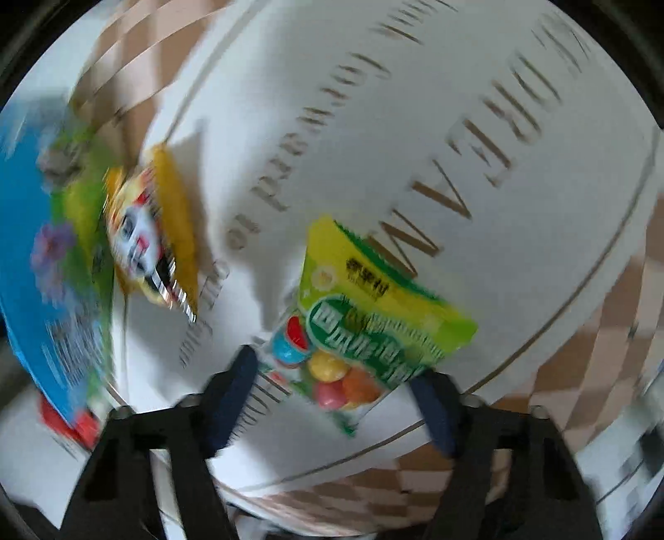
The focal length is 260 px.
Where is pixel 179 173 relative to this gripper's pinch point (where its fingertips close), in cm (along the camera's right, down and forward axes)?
(-9.9, -10.8, 0.7)

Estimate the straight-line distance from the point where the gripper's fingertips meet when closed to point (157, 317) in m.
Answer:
0.173

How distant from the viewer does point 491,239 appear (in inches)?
3.99

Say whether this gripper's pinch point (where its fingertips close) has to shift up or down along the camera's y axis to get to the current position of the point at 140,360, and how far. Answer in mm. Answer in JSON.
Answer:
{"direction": "down", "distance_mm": 60}

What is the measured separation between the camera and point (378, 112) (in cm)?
9.8

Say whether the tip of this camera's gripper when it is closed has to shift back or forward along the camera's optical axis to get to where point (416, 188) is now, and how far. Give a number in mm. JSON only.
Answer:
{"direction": "back", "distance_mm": 24}

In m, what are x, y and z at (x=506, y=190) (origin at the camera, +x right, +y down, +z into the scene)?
(0.081, -0.042, 0.092)

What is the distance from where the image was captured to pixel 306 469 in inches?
7.89

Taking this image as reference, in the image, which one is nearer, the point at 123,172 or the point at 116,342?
the point at 123,172

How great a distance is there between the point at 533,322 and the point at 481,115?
108 mm

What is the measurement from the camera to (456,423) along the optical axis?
6.4cm

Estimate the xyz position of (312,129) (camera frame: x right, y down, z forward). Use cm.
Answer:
(-0.9, -7.4, 10.9)

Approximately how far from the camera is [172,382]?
0.233 meters

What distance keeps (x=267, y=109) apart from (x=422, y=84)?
8.0cm

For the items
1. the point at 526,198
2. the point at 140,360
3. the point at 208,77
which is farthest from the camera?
the point at 140,360

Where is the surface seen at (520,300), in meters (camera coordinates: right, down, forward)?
(0.097, 0.009, 0.105)

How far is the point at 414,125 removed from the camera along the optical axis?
95mm

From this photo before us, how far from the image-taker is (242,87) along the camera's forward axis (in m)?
0.111

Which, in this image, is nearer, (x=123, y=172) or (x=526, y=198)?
(x=526, y=198)

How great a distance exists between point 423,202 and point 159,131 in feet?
0.600

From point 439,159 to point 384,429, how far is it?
0.166 metres

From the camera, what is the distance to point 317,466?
0.192 metres

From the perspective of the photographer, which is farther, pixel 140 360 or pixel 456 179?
pixel 140 360

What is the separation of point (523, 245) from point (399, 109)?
8.6 cm

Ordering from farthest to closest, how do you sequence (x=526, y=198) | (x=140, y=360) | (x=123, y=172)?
(x=140, y=360)
(x=123, y=172)
(x=526, y=198)

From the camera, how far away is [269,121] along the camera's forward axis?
0.114 meters

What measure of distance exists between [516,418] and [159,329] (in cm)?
26.5
